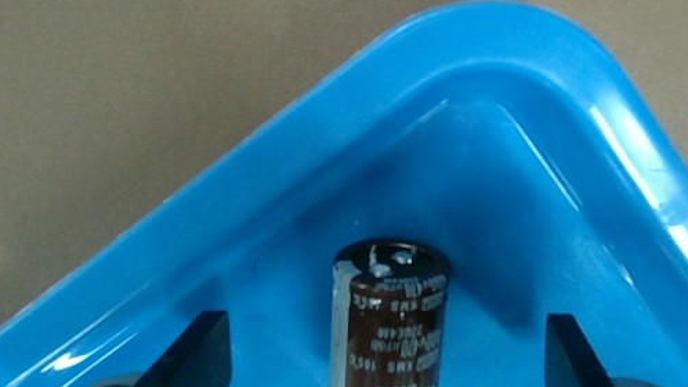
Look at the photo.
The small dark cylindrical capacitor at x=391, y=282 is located 48 mm from the end effector's fingertips.
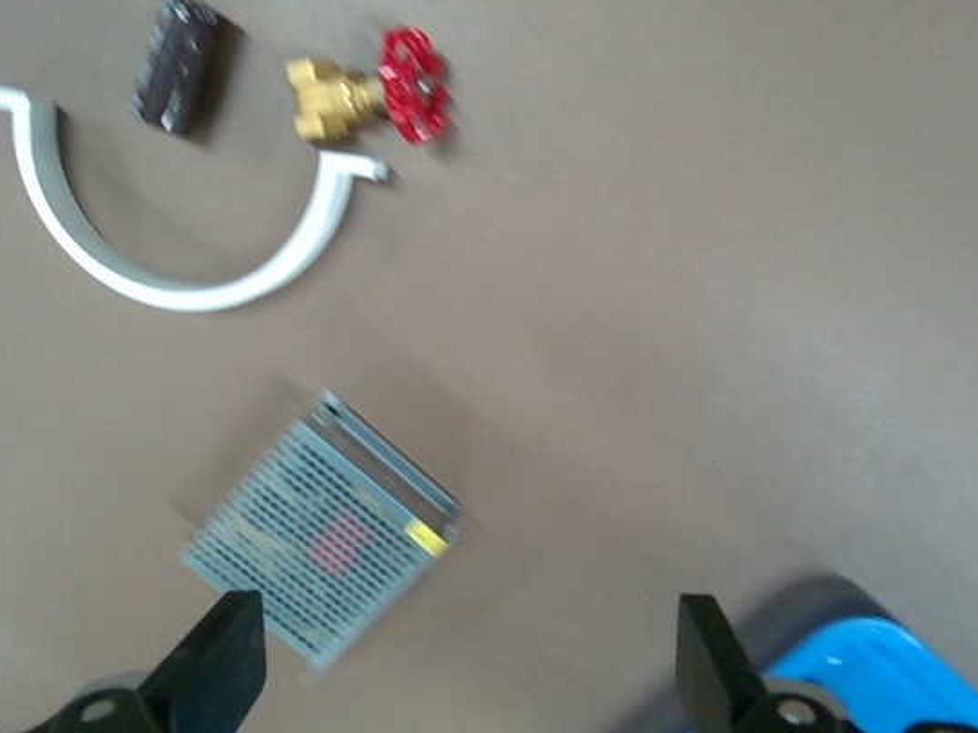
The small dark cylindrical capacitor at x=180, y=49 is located 303 mm from the end effector's fingertips.
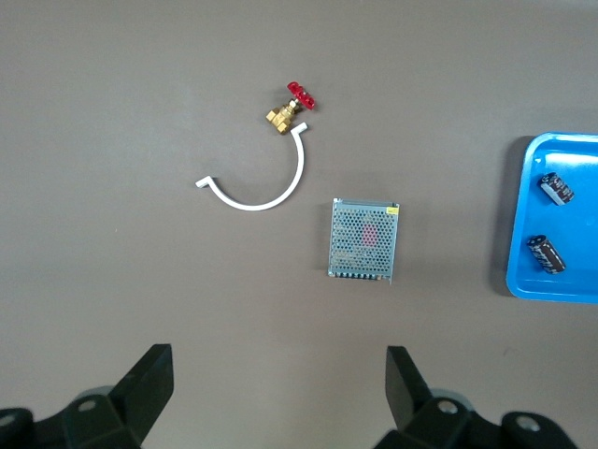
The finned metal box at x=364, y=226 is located 419 mm from the end effector's fingertips.
